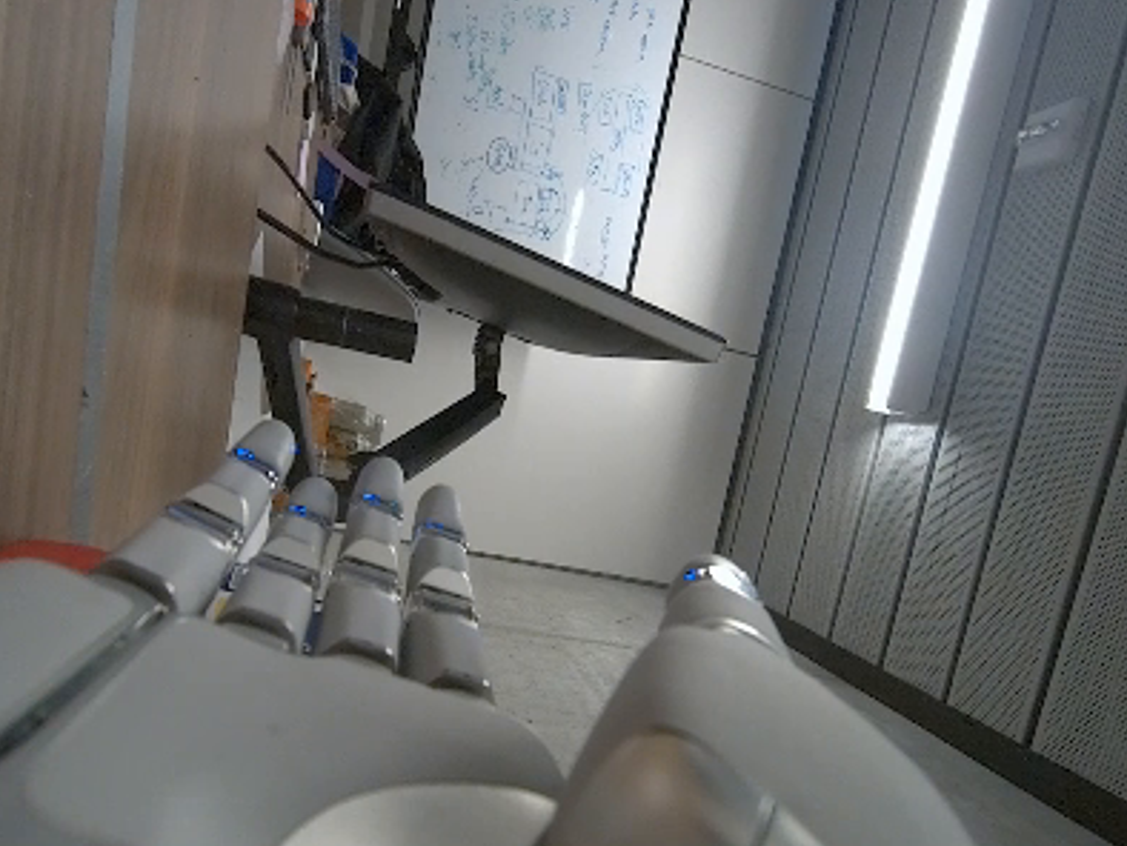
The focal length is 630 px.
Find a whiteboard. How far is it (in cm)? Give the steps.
Position in the image: (547, 44)
Edges: (421, 85), (656, 132)
Size in the image = sqrt((656 - 421)**2 + (132 - 85)**2) = 240 px
Physical size ~ 74.1 cm
Depth = focal length * physical size / size in the image = 630 * 74.1 / 240 = 194.5 cm
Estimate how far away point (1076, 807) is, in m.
1.24
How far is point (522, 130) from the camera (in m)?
1.92
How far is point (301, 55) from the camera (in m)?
0.85
